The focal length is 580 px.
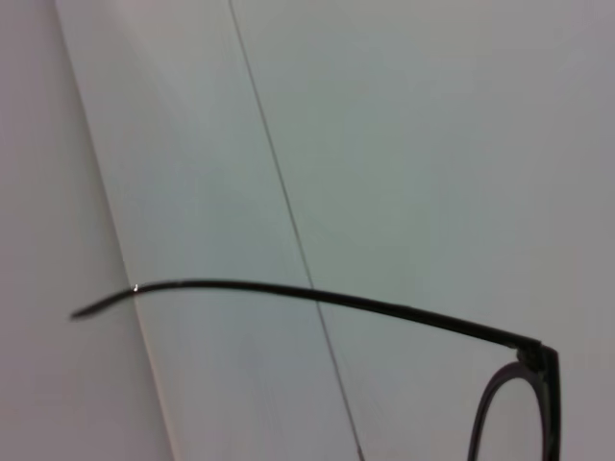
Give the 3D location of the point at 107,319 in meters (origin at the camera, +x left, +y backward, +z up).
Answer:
(0.287, -0.813, -0.121)

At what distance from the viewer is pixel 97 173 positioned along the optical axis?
85.0 centimetres

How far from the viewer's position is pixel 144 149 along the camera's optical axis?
29.71 inches

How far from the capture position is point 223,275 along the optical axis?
0.666m

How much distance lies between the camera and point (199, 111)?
650 mm

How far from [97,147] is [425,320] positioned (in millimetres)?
593

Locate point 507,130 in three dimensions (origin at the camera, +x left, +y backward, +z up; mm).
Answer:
(-123, -373, 65)

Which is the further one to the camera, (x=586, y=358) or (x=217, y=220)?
(x=217, y=220)

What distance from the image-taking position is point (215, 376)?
2.352 ft

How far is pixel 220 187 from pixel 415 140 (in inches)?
10.95

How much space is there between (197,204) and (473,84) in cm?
38.8

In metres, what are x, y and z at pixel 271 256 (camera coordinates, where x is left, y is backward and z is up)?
(0.043, -0.593, -0.025)

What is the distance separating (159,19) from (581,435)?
1.968 ft

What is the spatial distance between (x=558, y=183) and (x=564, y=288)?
65mm

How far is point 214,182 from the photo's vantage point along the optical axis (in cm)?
64.8

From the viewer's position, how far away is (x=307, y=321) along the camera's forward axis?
56.6 centimetres

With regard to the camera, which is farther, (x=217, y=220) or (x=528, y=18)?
(x=217, y=220)

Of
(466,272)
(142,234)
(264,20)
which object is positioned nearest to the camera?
(466,272)

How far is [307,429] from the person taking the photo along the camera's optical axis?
1.952 ft

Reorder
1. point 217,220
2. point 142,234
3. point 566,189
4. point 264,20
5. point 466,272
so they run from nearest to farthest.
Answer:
1. point 566,189
2. point 466,272
3. point 264,20
4. point 217,220
5. point 142,234

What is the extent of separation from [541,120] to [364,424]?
310 millimetres

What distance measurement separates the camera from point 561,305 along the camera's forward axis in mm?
365

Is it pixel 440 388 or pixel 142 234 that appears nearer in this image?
pixel 440 388
